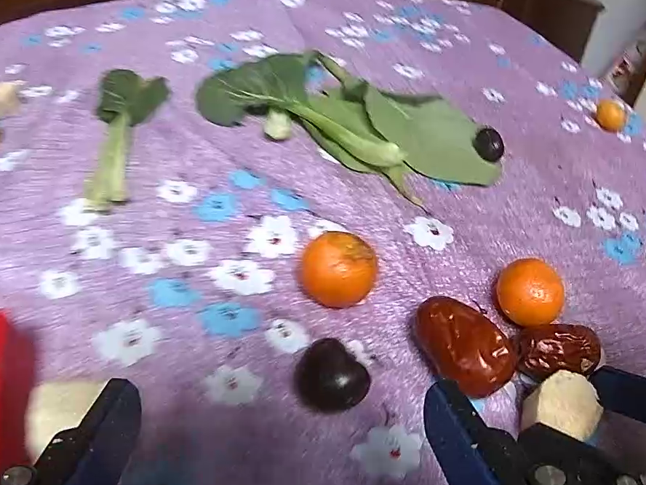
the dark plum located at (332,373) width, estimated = 3cm
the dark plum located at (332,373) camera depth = 15cm
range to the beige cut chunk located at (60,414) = 13cm
